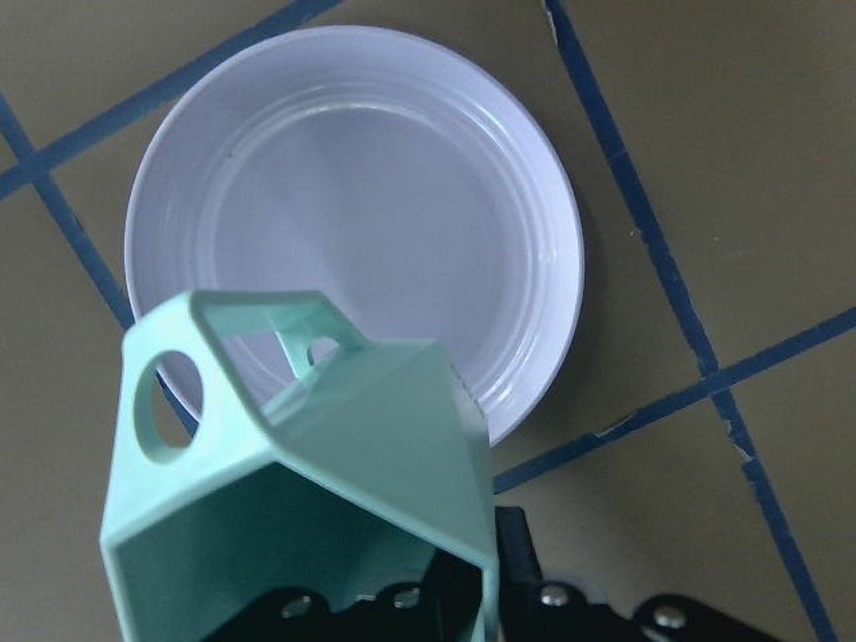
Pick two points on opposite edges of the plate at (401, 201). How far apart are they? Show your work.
Actual size: about 19.3 cm
Opposite edges: (154, 135), (584, 283)
Apparent size = sqrt((584 - 154)^2 + (283 - 135)^2) = 455 px
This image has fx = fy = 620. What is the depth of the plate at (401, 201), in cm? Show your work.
Depth = focal length * actual size / apparent size = 620 * 19.3 / 455 = 26.3 cm
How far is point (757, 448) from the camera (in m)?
0.314
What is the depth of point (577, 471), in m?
0.318
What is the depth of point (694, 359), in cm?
30.4
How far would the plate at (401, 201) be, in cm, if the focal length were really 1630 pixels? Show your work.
Depth = focal length * actual size / apparent size = 1630 * 19.3 / 455 = 69.1 cm
